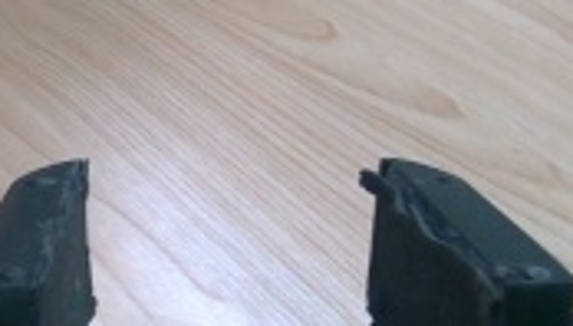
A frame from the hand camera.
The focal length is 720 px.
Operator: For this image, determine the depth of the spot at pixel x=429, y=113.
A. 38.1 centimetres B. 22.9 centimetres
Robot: B.
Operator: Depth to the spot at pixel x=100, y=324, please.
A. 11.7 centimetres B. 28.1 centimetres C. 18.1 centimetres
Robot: C.
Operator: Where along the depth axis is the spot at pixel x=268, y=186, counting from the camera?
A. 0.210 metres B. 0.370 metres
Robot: A.
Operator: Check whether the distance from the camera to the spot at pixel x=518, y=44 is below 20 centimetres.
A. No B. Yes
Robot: A.
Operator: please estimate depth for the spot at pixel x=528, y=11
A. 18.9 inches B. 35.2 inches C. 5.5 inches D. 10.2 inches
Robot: D.
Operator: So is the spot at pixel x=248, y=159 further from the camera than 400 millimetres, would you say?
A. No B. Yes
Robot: A.
